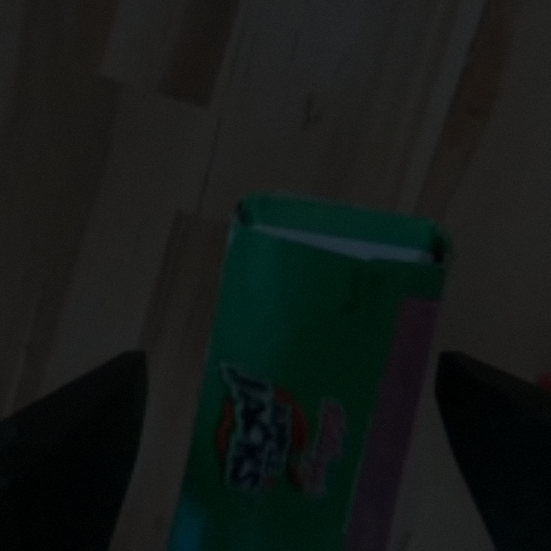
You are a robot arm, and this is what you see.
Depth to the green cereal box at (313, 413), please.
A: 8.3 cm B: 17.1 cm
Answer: A: 8.3 cm
